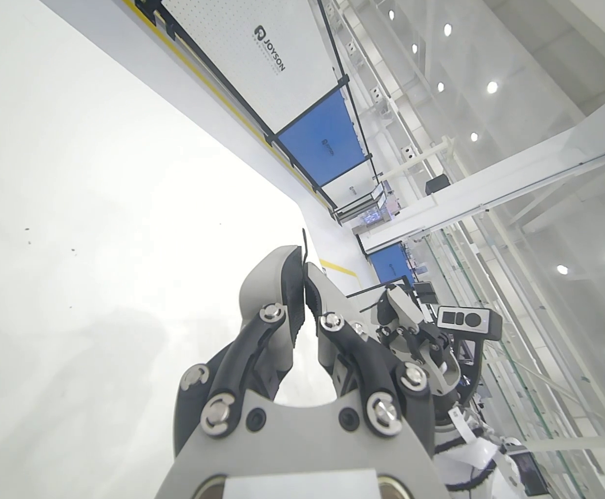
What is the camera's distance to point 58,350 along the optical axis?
0.152 m

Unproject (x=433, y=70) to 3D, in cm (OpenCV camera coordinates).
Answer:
(213.1, -292.3, 363.1)

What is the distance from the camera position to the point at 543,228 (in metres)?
3.125

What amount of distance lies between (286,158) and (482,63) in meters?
2.836

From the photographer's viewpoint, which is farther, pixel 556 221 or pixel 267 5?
pixel 556 221

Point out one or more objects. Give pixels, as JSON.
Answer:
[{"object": "thin black zip tie strip", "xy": [305, 245]}]

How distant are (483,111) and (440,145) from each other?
66.9 centimetres

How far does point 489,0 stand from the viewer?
2.638 metres

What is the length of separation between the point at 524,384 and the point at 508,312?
126.8cm

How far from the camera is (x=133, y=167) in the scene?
0.256 meters

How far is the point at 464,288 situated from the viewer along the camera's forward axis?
4.307 metres

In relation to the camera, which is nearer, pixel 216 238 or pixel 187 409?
pixel 187 409

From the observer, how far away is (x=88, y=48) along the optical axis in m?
0.256

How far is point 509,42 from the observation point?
8.317 ft

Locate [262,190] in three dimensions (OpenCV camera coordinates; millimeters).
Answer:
(-104, -152, 558)

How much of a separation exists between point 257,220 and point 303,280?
38.0 cm

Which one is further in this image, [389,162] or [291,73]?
[389,162]

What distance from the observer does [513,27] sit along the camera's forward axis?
98.12 inches
